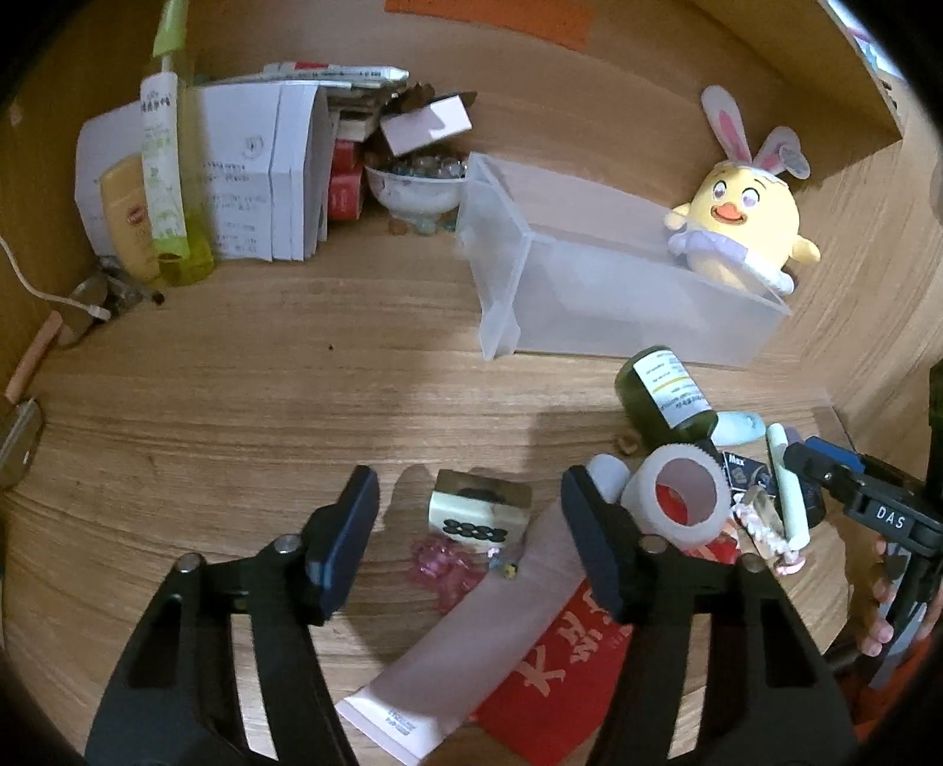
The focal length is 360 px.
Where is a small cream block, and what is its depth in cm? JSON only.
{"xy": [477, 510], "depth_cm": 11.5}
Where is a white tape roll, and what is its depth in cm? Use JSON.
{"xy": [684, 500], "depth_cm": 12.7}
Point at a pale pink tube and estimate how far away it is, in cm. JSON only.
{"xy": [471, 653], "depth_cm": 9.1}
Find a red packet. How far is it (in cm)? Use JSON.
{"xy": [560, 666], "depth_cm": 9.4}
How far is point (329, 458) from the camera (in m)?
0.144
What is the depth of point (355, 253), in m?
0.260
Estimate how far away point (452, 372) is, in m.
0.192
